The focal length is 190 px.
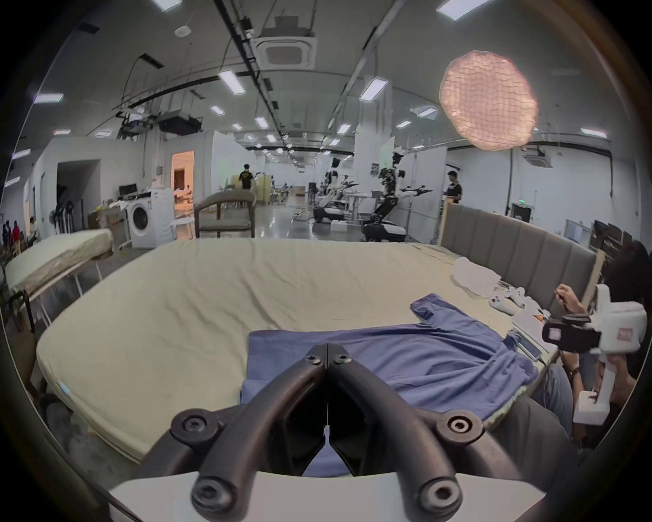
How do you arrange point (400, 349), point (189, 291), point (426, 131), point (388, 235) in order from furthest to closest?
point (426, 131)
point (388, 235)
point (189, 291)
point (400, 349)

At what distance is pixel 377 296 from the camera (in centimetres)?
61.2

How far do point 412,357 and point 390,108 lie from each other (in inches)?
296.70

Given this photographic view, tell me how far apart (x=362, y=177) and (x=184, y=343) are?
6.484 metres

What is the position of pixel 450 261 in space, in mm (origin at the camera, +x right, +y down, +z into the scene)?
(747, 1, 1013)

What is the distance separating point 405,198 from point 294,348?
4090mm

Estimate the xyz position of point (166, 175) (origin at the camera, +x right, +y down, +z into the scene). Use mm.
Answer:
(-6305, -3393, 5330)

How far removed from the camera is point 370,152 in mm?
5650

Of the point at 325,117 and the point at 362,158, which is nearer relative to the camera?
the point at 362,158

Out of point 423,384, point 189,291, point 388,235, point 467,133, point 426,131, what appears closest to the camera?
point 423,384

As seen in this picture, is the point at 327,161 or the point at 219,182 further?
the point at 327,161

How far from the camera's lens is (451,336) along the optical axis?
0.414 m

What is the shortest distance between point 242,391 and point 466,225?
143.8 cm

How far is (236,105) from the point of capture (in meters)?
5.161

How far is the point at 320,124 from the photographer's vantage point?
6.981m

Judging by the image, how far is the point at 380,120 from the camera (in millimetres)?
5263

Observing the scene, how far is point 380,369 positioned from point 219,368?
1.035 feet

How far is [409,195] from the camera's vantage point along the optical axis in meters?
2.653

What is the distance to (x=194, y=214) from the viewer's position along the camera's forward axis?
59.74 inches

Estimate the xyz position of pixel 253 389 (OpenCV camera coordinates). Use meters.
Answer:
(-0.121, 0.212, 0.257)

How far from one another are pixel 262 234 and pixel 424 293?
124.08 inches

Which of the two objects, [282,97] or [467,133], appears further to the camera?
[282,97]

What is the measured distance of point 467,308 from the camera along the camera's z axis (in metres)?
0.560
